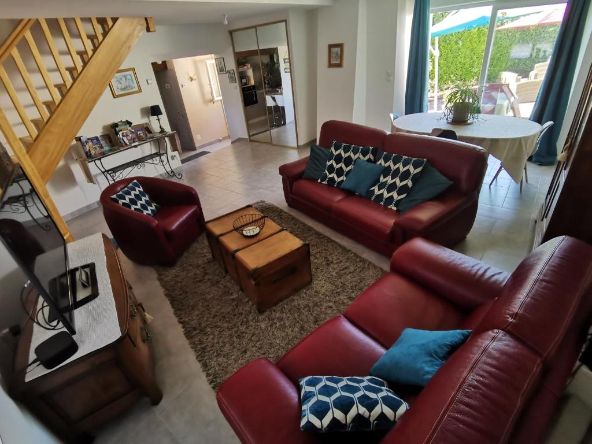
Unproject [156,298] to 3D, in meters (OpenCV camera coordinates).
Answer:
(-1.19, 0.65, 2.57)

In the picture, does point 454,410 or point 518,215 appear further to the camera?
point 518,215

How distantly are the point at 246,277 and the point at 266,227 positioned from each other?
1.64ft

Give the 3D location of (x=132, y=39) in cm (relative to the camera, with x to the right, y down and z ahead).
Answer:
(-205, -229, 376)

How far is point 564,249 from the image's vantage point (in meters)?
1.14

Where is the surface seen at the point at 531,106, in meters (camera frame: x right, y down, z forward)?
(3.51, -1.72, 4.48)

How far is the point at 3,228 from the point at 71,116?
267 cm

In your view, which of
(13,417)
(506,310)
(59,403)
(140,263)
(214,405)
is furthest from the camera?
(140,263)

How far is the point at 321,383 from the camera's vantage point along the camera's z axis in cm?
113

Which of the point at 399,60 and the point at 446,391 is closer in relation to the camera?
the point at 446,391

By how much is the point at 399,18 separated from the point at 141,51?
3.96m

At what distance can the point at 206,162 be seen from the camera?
5738 millimetres

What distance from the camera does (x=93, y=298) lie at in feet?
5.56

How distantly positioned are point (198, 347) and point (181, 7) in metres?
3.59

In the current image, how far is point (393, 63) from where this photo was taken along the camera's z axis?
482 cm

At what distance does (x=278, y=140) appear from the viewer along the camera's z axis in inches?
250

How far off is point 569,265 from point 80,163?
503cm

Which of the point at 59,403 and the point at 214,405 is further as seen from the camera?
the point at 214,405

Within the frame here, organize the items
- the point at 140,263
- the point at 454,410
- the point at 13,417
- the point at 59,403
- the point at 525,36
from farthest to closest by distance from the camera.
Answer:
the point at 525,36 → the point at 140,263 → the point at 59,403 → the point at 13,417 → the point at 454,410

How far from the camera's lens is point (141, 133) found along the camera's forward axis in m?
4.64

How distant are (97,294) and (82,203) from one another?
3.31 metres

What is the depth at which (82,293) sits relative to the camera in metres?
1.73

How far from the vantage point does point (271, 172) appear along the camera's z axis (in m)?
4.91
